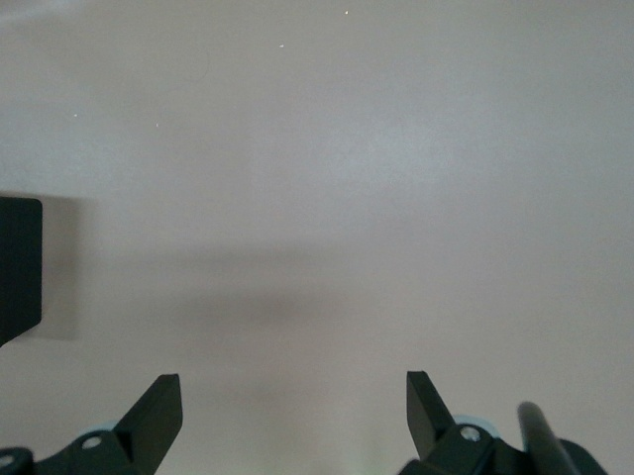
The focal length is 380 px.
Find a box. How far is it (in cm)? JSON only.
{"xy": [18, 265], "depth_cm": 59.3}
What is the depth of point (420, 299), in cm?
64.9
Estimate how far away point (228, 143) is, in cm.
63.0
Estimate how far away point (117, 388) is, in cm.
69.3
